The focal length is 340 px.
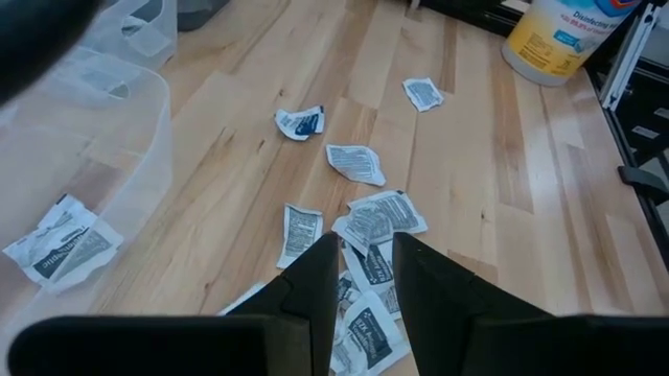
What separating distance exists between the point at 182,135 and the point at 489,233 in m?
0.281

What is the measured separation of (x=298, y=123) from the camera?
32.0cm

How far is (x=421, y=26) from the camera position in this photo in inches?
19.81

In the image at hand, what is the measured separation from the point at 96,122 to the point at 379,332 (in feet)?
0.893

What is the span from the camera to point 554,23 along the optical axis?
1.400 feet

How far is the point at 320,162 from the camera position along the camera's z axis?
30.3 cm

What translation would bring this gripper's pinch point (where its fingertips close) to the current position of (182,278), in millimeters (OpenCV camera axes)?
(-110, 37, 109)

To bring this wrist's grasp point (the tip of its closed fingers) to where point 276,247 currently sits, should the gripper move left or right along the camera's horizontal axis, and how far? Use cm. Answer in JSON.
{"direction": "left", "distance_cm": 5.4}

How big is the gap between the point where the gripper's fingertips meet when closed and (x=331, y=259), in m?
0.027

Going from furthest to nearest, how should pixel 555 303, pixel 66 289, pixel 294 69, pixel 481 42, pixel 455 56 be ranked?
1. pixel 481 42
2. pixel 455 56
3. pixel 294 69
4. pixel 555 303
5. pixel 66 289

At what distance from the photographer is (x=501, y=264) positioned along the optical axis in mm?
284

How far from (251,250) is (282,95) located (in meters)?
0.173

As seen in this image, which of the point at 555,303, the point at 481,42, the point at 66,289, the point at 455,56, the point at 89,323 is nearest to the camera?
the point at 89,323

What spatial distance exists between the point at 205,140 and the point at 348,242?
0.150 meters

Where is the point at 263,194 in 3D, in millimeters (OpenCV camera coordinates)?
(-58, 3, 270)

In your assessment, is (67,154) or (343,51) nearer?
(67,154)

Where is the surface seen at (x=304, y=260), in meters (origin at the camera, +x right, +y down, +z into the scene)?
(-0.008, 0.017, 0.083)

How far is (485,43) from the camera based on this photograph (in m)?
0.519

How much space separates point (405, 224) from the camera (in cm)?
27.9

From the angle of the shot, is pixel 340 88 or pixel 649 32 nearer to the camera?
pixel 340 88

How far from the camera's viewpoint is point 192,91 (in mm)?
319

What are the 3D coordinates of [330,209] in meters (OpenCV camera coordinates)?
(-0.005, 0.015, 0.277)

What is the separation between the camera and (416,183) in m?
0.316

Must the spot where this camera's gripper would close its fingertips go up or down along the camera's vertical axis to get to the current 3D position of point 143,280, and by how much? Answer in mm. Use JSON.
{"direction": "down", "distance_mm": 37}

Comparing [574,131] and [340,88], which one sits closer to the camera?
[340,88]

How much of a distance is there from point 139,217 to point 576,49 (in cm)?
53.3

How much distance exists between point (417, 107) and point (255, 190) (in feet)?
0.707
